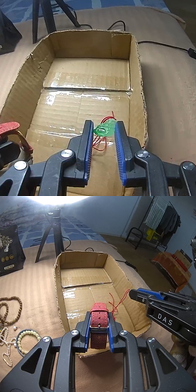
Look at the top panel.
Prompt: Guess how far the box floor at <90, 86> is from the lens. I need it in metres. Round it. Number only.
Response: 0.25

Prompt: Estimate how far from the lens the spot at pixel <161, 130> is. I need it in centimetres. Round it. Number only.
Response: 21

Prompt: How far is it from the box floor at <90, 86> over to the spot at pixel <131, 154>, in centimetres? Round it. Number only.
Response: 18

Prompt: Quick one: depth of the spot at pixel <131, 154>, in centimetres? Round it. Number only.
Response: 8

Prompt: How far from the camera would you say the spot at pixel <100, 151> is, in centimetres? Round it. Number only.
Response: 20

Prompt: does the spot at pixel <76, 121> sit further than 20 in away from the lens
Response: No.

